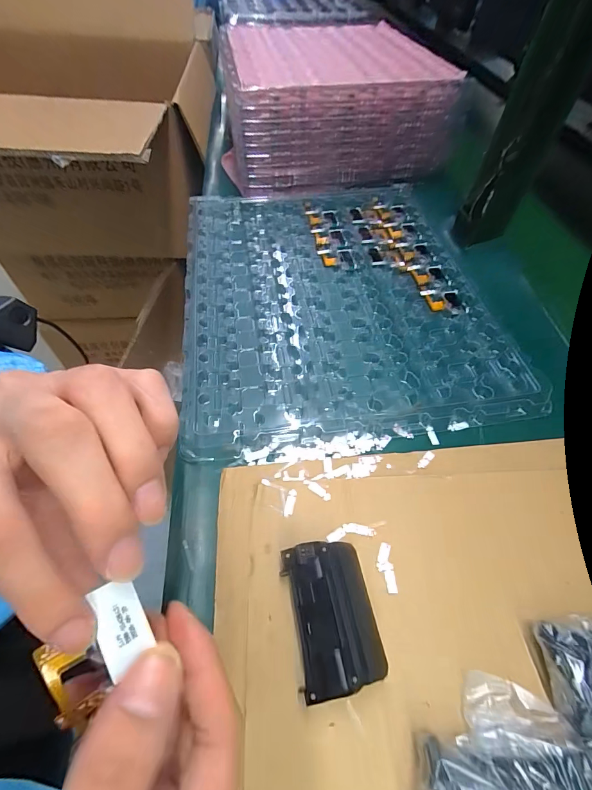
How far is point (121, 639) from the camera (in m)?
0.13
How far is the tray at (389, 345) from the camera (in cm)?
37.8
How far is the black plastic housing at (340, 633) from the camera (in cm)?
20.0
